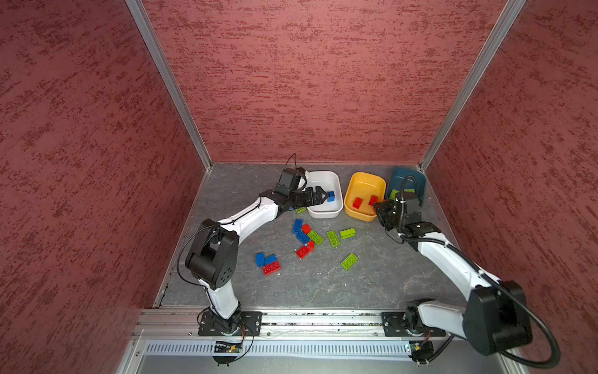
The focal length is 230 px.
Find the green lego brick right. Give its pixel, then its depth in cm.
(351, 232), 95.5 cm
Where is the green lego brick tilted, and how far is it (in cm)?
(314, 236), 94.5 cm
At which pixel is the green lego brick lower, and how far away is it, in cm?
(349, 262), 88.2 cm
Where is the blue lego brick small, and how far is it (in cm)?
(271, 259), 89.1 cm
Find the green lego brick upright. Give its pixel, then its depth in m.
(332, 236), 0.954 m
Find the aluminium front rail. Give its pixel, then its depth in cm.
(356, 323), 76.8 cm
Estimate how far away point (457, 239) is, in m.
1.009
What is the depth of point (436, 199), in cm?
116.7
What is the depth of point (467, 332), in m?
0.459
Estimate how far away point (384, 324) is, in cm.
75.1
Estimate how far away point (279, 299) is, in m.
0.809
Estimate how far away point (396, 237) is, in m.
0.972
